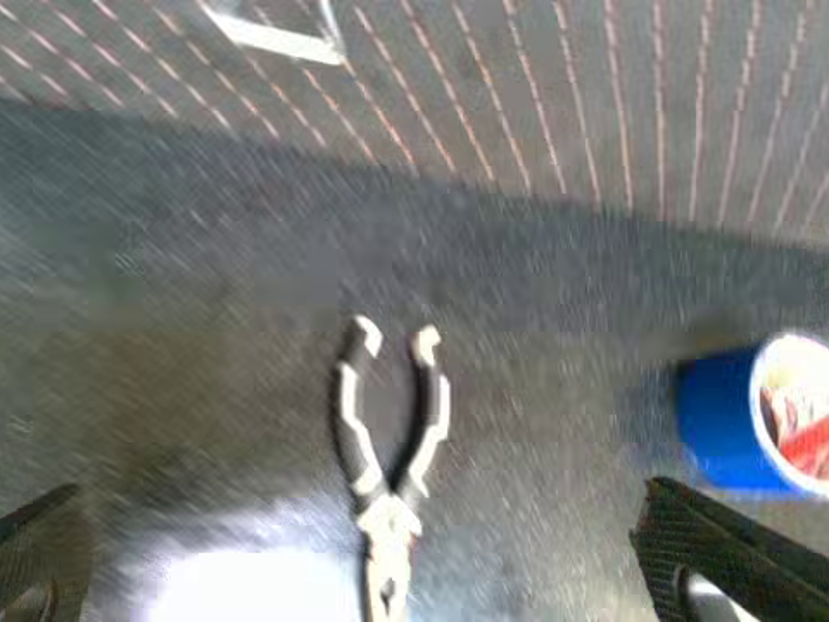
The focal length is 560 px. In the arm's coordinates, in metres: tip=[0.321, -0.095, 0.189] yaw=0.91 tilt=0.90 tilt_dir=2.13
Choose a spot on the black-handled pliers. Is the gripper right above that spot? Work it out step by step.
Black-handled pliers: pixel (389, 524)
Where the gripper would land: (220, 514)
Error right in the picture ≈ 0.076 m
Error up in the picture ≈ -0.002 m
Picture right, in the arm's axes = (cos(yaw), sin(yaw)) = (cos(0.91), sin(0.91)) = (0.614, 0.790)
Picture up, in the arm's axes = (-sin(yaw), cos(yaw)) = (-0.790, 0.614)
Move = error right * picture right + error up * picture up = 0.076 * (0.614, 0.790) + (-0.002) * (-0.790, 0.614) = (0.048, 0.059) m
Target = tip + move = (0.321, -0.095) + (0.048, 0.059) = (0.369, -0.036) m
Distance to move = sqrt(0.048^2 + 0.059^2) = 0.076 m
Lined up (within 0.02 m)? 0.076 >= 0.02, so no
